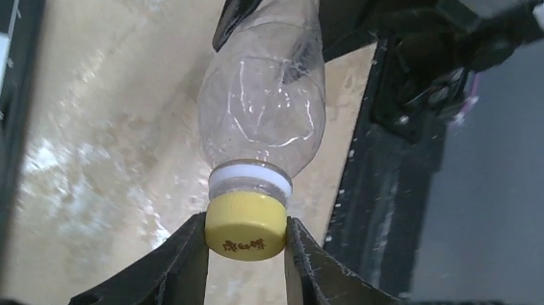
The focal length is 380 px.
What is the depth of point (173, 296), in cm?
8.7
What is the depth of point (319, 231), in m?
0.352
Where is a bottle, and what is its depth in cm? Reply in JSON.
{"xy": [261, 101], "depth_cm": 14.5}
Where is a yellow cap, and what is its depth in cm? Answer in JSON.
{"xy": [246, 221], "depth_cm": 12.2}
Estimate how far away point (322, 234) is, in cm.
35.3
